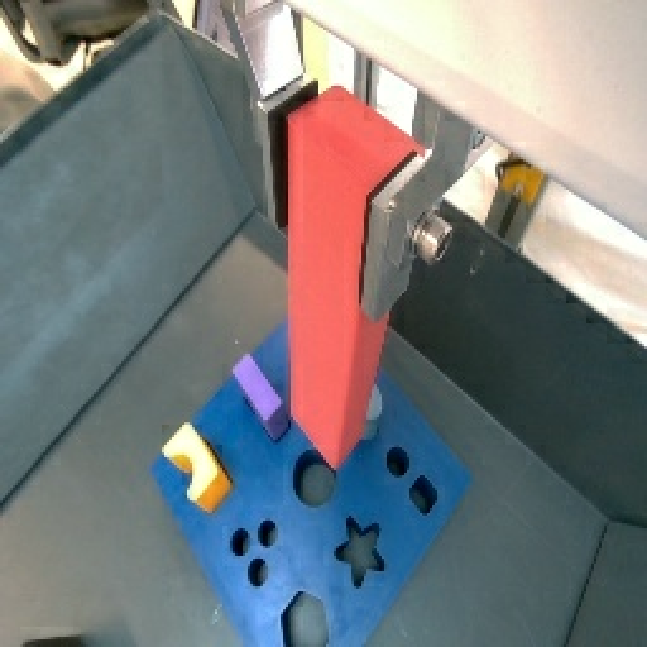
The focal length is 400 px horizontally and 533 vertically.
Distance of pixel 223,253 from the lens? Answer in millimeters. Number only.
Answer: 549
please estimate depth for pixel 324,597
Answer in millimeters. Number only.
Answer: 347
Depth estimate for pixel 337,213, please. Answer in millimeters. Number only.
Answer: 125
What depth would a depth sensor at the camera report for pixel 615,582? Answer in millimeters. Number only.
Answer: 364
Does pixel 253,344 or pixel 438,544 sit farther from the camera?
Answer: pixel 253,344
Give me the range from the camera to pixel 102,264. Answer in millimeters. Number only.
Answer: 478
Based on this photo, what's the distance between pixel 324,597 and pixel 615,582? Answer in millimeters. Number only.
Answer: 271
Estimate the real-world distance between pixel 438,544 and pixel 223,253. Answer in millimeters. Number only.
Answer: 381
